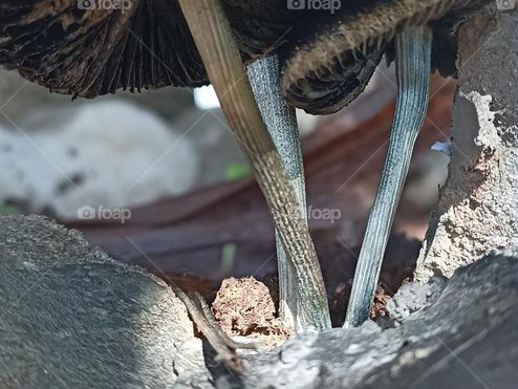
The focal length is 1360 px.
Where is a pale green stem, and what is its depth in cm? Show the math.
Location: (392, 165)
Edges: (358, 323), (422, 27)
Size in pixels = √((422 − 358)² + (323 − 27)²) = 303 px
Actual size ≈ 5.1 cm
Distance from the camera = focal length × actual size / size in pixels = 1360 × 5.1 / 303 = 22.9 cm
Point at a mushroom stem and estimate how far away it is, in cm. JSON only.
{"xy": [238, 104], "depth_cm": 20.9}
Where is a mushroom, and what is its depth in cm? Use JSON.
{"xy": [415, 42], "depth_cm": 22.6}
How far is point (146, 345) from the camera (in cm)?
20.0
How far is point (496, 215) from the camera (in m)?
0.224
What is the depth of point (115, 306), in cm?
20.7
